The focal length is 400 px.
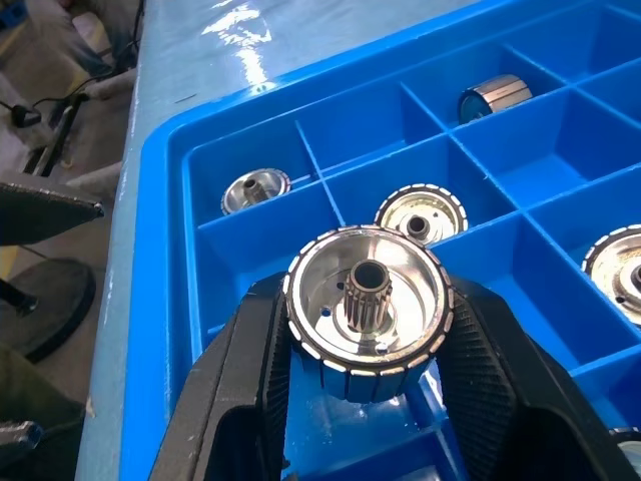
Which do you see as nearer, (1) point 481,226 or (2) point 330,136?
(1) point 481,226

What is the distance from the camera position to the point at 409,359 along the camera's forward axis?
7.7 cm

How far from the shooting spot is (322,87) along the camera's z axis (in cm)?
18.3

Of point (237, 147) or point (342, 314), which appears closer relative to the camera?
point (342, 314)

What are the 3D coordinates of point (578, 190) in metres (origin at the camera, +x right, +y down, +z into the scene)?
(0.088, -0.016, 0.130)

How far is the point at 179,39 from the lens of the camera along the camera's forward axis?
450 mm

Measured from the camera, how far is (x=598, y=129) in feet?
0.511

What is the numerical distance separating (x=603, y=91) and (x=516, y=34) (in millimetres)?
50

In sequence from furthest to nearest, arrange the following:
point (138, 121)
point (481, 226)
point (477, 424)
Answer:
point (138, 121)
point (481, 226)
point (477, 424)

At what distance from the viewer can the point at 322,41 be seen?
35.4 centimetres

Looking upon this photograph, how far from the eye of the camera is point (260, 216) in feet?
0.526

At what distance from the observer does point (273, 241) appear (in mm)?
171

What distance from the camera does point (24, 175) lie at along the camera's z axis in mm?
122

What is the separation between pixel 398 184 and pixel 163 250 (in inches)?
3.85

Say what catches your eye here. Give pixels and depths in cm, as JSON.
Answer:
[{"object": "metal roller", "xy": [366, 300], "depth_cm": 7.9}]

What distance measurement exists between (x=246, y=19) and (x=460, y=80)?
32.3 cm

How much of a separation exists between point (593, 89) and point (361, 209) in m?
0.108

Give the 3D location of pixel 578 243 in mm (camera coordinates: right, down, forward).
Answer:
(101, 1, 150)
